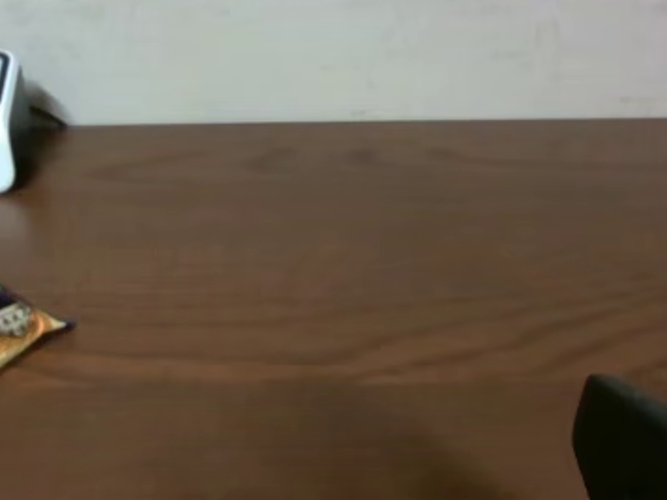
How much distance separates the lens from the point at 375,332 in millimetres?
355

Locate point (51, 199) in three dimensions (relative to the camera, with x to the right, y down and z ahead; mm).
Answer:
(-225, -40, 460)

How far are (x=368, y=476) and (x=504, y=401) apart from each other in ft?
0.28

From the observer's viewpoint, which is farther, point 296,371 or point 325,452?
point 296,371

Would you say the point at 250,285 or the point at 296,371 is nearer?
the point at 296,371

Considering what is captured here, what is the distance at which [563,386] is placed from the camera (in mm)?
329

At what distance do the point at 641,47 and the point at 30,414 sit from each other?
1.983 feet

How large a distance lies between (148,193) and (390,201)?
0.627 feet

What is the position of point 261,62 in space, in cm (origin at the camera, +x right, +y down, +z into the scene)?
(-6.9, -17.9, 56.8)

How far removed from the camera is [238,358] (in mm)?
331

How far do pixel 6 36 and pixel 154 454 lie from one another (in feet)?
1.47

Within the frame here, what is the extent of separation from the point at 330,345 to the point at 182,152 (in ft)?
0.90

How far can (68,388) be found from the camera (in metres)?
0.30

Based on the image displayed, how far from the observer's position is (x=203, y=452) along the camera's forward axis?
0.28 m

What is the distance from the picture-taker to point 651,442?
84mm

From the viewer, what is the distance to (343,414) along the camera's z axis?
304mm

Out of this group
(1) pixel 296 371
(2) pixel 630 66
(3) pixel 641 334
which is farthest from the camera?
(2) pixel 630 66

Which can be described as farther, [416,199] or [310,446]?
[416,199]

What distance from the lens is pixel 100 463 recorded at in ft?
0.89

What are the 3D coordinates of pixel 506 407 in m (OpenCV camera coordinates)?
(0.084, 0.077, 0.315)

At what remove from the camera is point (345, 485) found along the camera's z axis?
0.893 ft

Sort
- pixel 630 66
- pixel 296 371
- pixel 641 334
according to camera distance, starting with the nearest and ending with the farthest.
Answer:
pixel 296 371 → pixel 641 334 → pixel 630 66

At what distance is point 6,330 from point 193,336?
10.1cm
